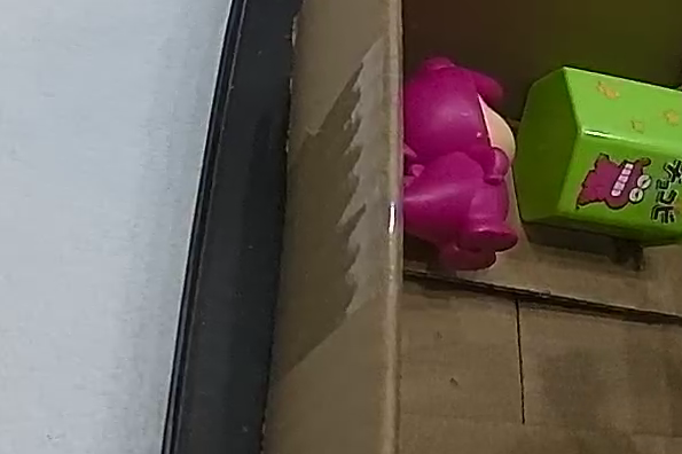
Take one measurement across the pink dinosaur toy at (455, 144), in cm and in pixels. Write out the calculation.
Physical size: about 6.3 cm
Edge pixels: (452, 62), (461, 268)
Apparent size = sqrt((461 - 452)^2 + (268 - 62)^2) = 206 px
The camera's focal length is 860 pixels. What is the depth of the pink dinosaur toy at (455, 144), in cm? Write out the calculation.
Depth = focal length * physical size / apparent size = 860 * 6.3 / 206 = 26.3 cm
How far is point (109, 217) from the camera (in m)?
0.250
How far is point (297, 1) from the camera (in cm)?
29.7
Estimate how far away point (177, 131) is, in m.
0.268
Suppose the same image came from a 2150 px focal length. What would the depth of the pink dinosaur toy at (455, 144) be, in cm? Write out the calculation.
Depth = focal length * physical size / apparent size = 2150 * 6.3 / 206 = 65.8 cm
